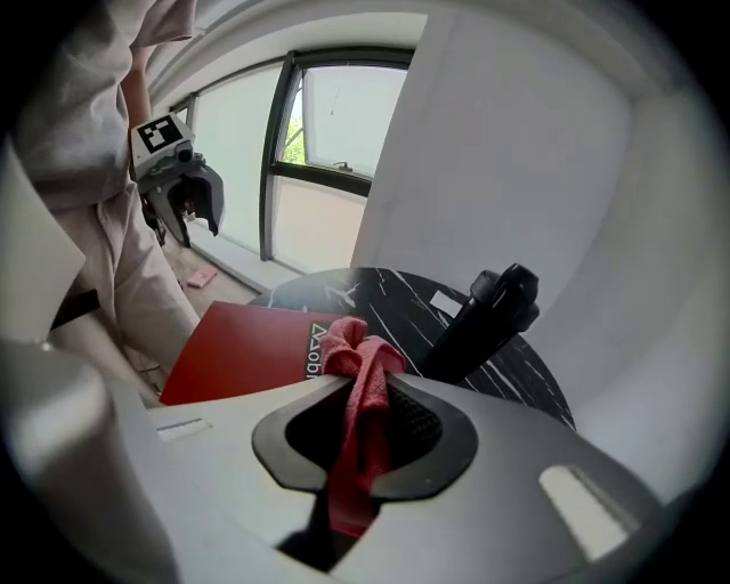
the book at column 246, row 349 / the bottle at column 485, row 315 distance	30 cm
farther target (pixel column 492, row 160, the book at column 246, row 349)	pixel column 492, row 160
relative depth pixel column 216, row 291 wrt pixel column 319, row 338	89 cm
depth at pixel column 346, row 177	96 cm
